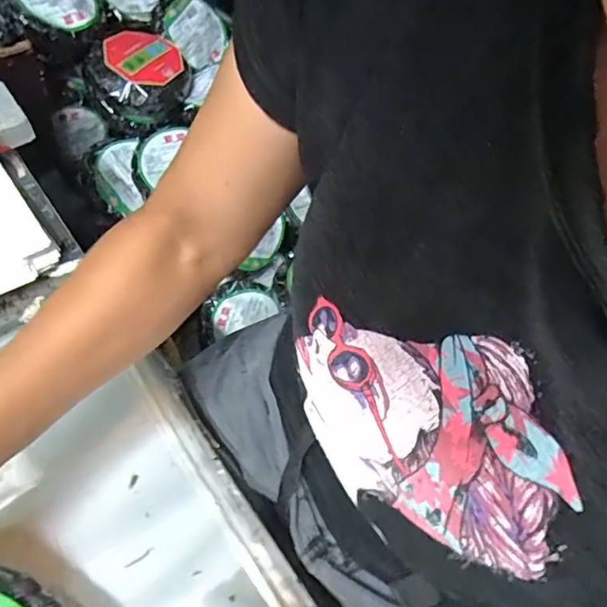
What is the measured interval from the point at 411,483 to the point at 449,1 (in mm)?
223

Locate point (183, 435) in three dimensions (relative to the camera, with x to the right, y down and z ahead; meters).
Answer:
(-0.103, 0.112, 0.459)

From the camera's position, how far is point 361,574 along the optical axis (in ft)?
1.411

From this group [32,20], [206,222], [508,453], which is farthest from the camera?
[32,20]

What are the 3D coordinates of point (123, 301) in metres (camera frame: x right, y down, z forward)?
(-0.120, -0.001, 0.348)

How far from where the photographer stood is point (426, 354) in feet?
0.803

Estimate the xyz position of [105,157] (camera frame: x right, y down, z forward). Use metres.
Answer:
(-0.371, -0.272, 0.955)

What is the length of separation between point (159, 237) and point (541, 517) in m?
0.260

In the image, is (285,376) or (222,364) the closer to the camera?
(285,376)

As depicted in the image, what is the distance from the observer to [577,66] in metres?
0.158

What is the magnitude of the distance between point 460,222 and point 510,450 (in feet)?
0.331

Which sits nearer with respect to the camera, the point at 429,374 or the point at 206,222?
the point at 429,374

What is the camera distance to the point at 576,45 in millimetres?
156

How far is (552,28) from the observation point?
158mm

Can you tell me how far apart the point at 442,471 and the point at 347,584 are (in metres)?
0.209

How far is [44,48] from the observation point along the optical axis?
925 millimetres

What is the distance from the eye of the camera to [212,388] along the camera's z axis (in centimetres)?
52.7

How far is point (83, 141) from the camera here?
106.3cm

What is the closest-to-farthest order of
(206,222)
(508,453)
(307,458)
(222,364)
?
(508,453) → (206,222) → (307,458) → (222,364)

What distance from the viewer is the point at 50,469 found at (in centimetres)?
44.7

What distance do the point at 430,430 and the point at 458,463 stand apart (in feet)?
0.059

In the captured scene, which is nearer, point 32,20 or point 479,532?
point 479,532
